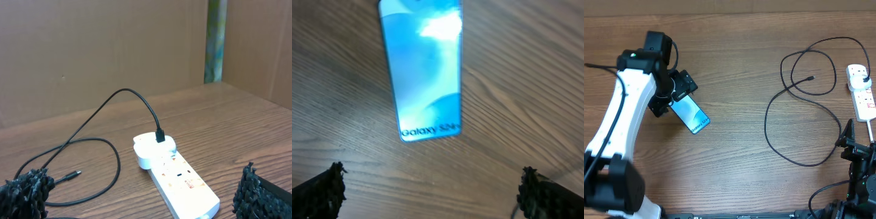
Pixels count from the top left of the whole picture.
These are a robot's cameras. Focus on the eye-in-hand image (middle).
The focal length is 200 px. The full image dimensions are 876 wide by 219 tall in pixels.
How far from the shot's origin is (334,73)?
20.1cm

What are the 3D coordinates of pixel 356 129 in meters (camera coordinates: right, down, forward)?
(-0.096, 0.024, 0.231)

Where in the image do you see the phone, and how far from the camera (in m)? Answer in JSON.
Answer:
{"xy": [421, 67], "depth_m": 0.205}

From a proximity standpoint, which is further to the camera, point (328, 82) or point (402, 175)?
point (402, 175)

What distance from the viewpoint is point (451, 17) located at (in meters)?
0.19

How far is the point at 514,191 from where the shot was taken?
328 mm

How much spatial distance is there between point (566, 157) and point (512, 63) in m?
0.19

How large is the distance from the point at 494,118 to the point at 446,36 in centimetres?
12.3

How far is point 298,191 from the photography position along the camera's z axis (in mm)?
68

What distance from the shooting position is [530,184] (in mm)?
92

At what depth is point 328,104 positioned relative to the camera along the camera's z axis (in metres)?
0.21

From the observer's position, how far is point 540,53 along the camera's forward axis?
23.1cm

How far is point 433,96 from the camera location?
0.723 ft

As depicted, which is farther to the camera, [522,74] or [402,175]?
[402,175]

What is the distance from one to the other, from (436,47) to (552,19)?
0.13 m

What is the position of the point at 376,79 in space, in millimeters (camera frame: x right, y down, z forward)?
(-66, -32, 210)

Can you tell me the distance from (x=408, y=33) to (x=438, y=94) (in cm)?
7.1

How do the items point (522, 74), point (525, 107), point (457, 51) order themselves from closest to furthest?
point (457, 51)
point (522, 74)
point (525, 107)
